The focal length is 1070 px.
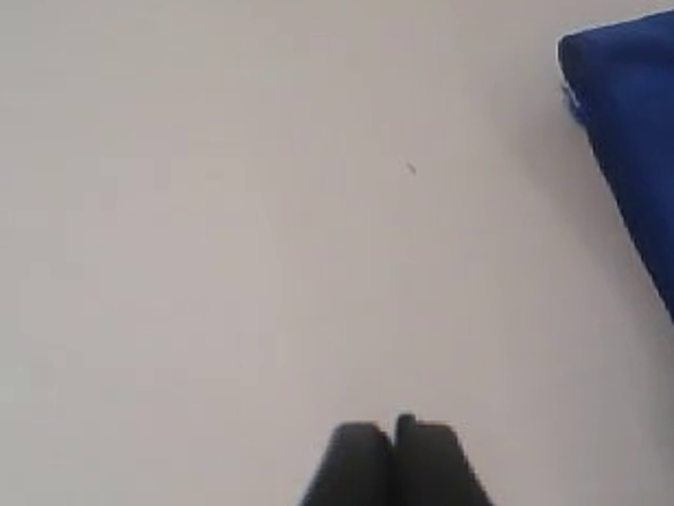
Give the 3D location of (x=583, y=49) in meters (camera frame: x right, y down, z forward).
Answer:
(0.092, -0.076, 0.396)

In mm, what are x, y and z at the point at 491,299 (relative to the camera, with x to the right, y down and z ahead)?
(53, 16, 367)

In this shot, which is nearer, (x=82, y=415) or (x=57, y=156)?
(x=82, y=415)

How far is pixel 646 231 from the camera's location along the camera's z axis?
0.372 meters

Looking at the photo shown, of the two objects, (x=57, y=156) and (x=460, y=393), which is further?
(x=57, y=156)

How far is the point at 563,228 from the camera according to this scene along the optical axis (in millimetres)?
382

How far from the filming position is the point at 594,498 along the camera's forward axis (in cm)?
32.8

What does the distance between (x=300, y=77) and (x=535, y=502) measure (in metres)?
0.191

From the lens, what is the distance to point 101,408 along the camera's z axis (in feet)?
1.151

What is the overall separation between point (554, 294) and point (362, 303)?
0.066 meters

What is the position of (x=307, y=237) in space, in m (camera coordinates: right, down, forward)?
(-0.010, -0.006, 0.384)

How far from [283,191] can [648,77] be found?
5.59 inches

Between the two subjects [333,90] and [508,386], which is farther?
[333,90]

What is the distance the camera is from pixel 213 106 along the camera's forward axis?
0.420 metres

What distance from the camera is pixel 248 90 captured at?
0.424 m

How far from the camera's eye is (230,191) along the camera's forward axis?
397 mm

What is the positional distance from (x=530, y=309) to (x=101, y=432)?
146mm

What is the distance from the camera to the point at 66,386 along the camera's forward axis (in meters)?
0.355

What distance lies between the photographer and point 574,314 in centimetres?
36.3

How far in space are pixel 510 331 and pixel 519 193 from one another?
0.058 meters

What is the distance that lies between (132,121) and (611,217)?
18.5 centimetres
